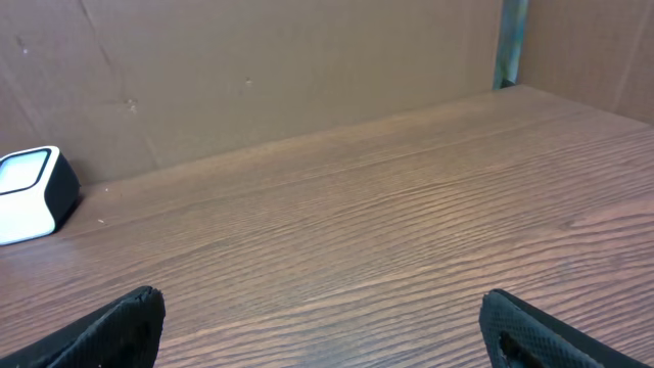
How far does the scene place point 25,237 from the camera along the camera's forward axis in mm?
449

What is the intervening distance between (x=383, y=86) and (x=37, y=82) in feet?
1.819

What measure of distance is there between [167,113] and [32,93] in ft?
0.619

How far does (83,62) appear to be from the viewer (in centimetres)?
49.2

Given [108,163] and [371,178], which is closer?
[371,178]

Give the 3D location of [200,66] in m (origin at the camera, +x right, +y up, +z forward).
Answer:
(-0.198, 0.186, 0.531)

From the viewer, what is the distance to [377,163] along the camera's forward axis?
19.30 inches

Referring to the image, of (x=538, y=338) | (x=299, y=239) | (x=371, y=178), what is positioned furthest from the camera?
(x=371, y=178)

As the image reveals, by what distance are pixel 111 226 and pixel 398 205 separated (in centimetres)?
38.4

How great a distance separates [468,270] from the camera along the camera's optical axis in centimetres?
29.8

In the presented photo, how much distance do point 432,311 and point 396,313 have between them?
0.029 metres

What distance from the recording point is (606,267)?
10.99 inches

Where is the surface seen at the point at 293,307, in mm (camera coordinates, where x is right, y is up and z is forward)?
(-27, -110, 293)

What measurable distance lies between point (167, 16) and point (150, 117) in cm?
16.1

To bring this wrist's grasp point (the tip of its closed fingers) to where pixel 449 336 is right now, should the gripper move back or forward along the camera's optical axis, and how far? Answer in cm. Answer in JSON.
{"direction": "forward", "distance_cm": 15.4}

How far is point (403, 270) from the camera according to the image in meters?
0.311

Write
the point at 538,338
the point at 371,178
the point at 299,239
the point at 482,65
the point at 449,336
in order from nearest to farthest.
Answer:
1. the point at 538,338
2. the point at 449,336
3. the point at 299,239
4. the point at 371,178
5. the point at 482,65

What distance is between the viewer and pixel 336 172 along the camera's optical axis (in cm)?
48.4

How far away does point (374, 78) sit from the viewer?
0.603 m

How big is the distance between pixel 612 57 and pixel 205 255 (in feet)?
2.096

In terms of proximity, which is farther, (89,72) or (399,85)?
(399,85)

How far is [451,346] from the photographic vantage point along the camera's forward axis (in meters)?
0.243

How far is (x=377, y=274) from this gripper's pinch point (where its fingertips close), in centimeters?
22.7

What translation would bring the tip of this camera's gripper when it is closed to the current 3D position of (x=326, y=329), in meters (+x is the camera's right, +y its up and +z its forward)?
(0.002, -0.085, 0.174)

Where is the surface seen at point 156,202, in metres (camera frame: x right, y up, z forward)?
(-0.247, -0.030, 0.487)

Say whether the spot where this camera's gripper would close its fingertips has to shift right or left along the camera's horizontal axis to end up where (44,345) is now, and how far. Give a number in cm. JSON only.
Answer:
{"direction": "left", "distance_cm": 5.1}

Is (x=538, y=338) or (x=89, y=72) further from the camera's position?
(x=89, y=72)
